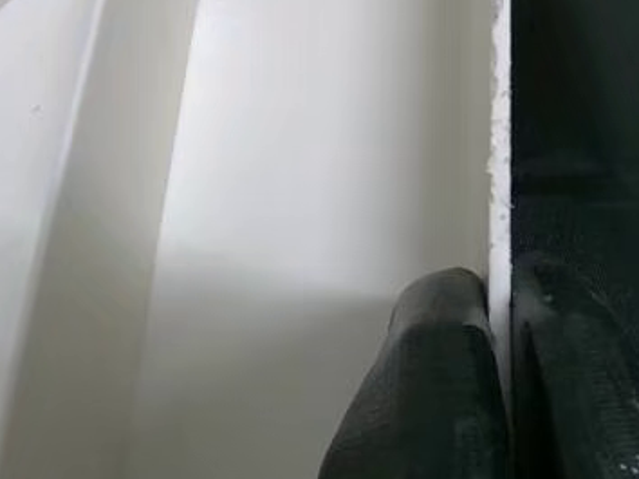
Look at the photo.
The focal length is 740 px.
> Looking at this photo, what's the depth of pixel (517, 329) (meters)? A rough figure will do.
0.08 m
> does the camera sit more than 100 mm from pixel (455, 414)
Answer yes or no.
no
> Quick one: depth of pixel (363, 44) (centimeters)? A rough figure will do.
19 cm
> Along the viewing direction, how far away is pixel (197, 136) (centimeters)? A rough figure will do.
19 cm
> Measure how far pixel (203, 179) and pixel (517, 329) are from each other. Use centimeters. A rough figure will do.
12 cm
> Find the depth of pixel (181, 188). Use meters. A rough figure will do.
0.18 m
